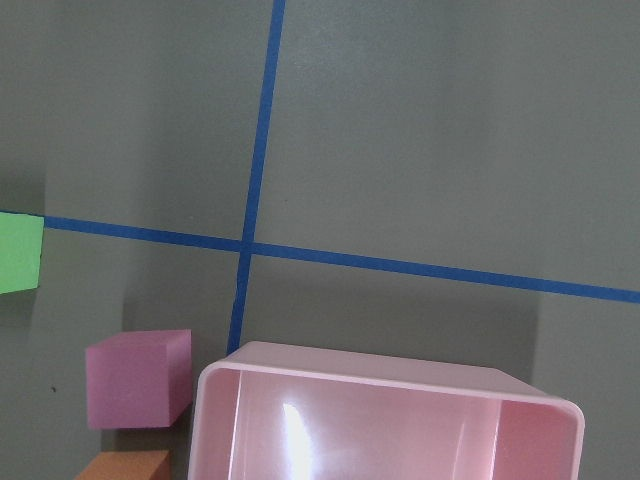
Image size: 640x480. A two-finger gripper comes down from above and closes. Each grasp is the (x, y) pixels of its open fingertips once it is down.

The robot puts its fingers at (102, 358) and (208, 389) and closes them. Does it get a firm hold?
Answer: No

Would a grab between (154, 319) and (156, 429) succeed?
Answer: Yes

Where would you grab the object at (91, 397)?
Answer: [[149, 320], [151, 428]]

